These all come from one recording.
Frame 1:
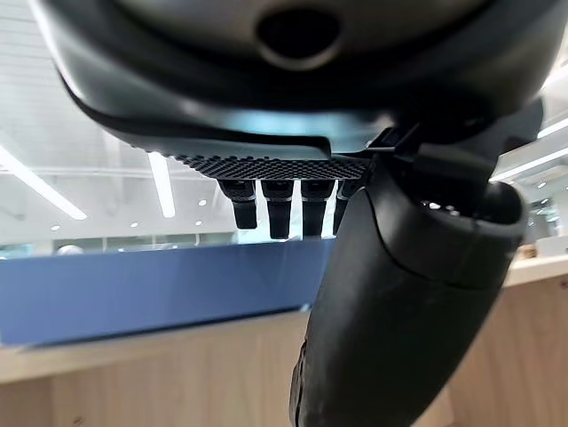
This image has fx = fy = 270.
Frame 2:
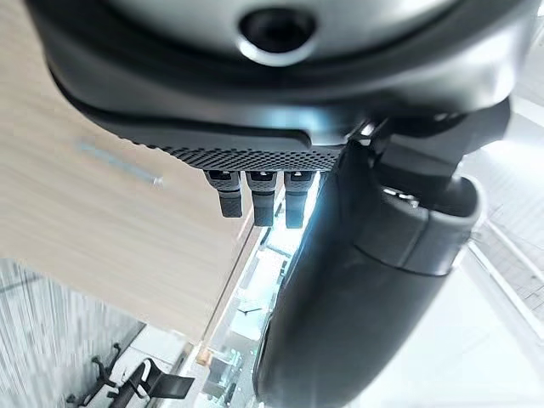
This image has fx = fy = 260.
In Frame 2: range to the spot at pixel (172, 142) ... 70 mm.
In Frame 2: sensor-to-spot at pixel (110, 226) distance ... 559 mm.
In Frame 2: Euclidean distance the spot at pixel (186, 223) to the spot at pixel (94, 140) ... 214 mm.
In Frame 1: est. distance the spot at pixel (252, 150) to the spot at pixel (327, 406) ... 76 mm.
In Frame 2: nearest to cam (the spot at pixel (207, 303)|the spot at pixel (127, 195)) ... The spot at pixel (127, 195).
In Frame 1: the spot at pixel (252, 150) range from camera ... 68 mm.
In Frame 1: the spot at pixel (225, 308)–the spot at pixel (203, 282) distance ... 16 mm.
